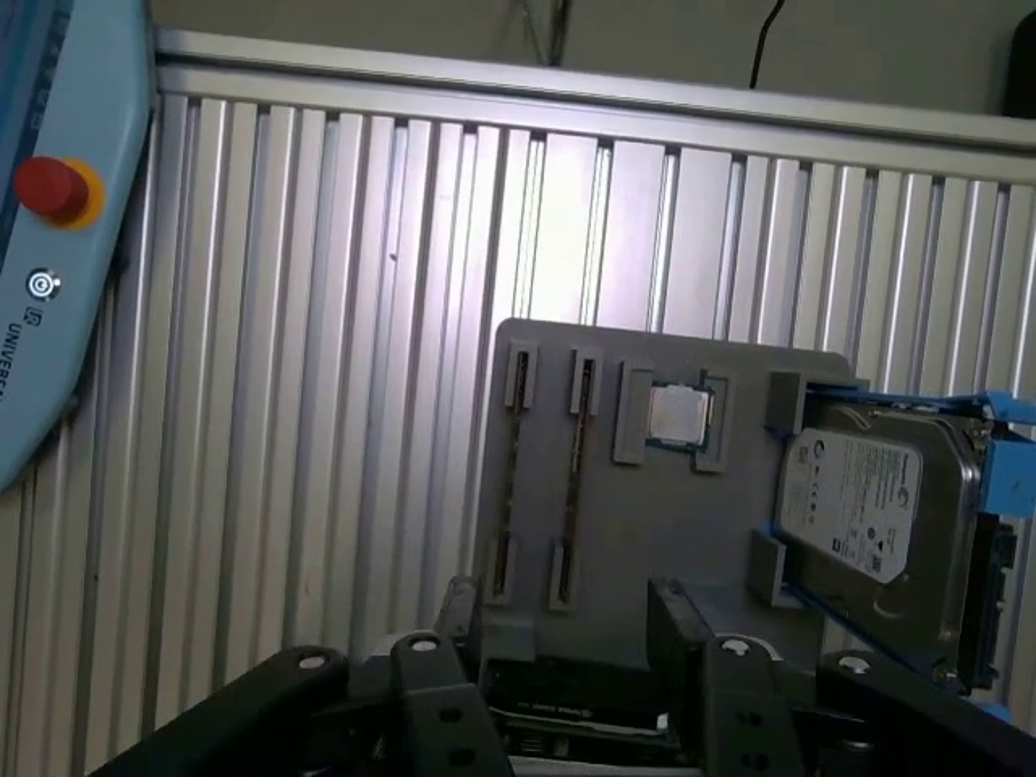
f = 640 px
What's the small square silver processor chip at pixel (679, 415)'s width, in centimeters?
3.2 centimeters
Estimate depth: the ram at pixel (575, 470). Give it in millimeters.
366 millimeters
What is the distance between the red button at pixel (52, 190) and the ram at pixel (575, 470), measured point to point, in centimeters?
30.7 centimeters
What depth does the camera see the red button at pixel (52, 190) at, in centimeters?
31.7 centimeters
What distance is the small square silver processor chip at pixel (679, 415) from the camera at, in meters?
0.360 meters
